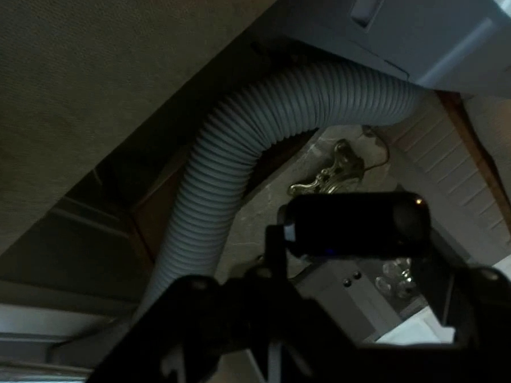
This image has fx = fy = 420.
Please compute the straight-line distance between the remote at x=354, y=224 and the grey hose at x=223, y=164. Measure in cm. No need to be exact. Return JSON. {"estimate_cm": 61}
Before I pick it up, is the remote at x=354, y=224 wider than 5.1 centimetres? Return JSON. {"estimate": false}
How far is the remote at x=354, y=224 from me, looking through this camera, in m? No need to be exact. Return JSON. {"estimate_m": 0.15}
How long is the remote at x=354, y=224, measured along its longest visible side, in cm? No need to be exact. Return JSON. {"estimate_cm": 5}
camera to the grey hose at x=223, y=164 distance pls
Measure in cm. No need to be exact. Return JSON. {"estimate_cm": 75}
